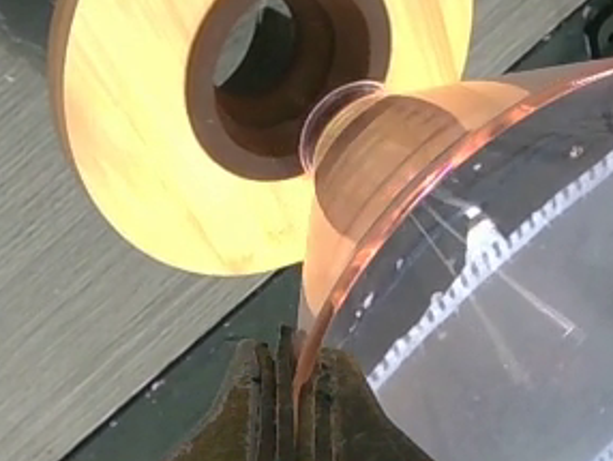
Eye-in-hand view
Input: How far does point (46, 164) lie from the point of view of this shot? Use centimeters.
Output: 35 centimeters, roughly.
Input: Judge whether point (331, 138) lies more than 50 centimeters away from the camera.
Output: nope
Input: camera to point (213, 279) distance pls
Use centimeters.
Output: Its depth is about 43 centimeters.
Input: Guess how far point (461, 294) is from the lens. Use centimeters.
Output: That's 18 centimeters.
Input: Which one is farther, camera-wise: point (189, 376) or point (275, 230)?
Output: Point (189, 376) is further away.
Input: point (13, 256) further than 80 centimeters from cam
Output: nope
